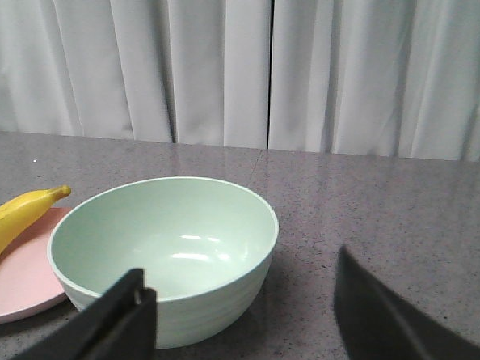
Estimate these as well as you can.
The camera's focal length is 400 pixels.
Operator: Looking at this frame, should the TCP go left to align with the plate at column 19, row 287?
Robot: yes
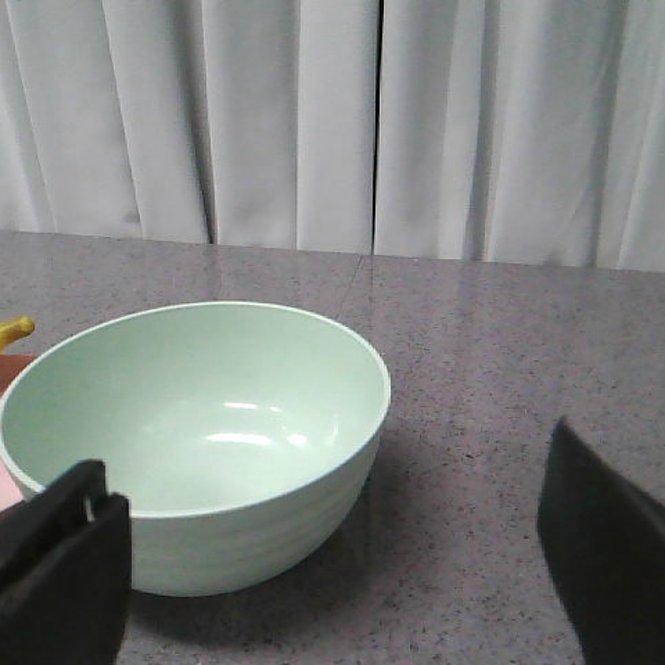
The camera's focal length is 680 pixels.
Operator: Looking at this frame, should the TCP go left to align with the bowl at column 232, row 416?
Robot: yes
